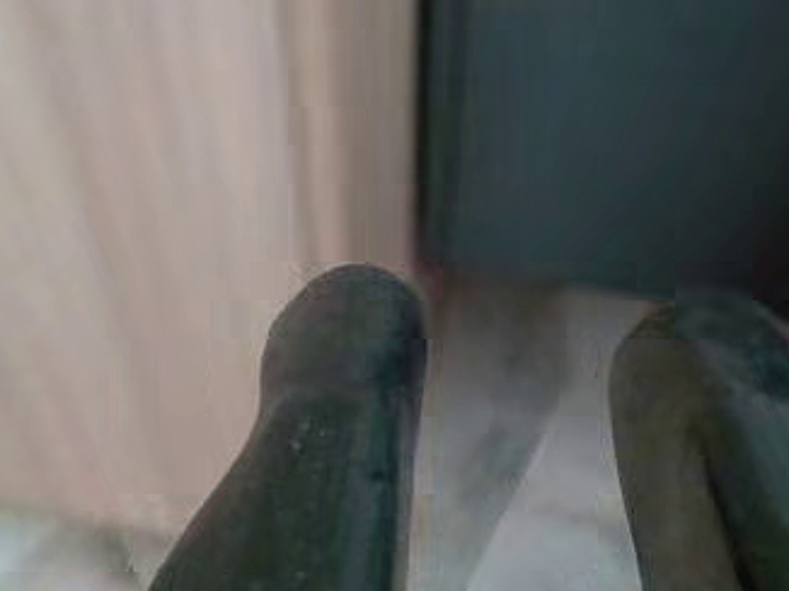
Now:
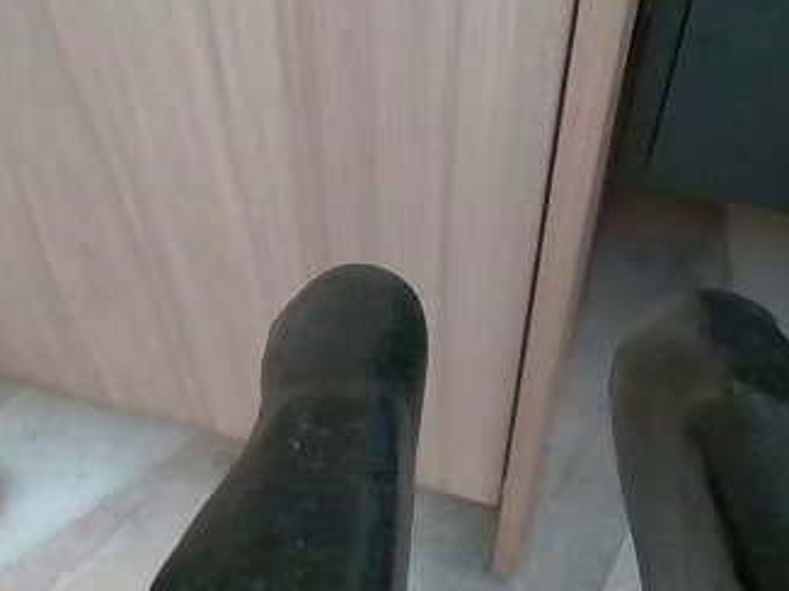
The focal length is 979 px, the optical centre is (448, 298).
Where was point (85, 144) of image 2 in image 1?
out of view
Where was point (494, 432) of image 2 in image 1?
hidden
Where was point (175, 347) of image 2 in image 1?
[31, 444]
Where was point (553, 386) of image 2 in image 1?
hidden
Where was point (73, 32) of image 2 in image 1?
out of view
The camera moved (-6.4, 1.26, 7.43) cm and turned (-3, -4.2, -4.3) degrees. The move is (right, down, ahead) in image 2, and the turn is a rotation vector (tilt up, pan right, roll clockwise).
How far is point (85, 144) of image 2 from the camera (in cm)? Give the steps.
Match in image 1: out of view, so can't triangulate
Depth by eye ≈ 42.6 cm
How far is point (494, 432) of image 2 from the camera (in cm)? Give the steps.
Match in image 1: hidden, so can't triangulate
Depth by eye ≈ 51.2 cm
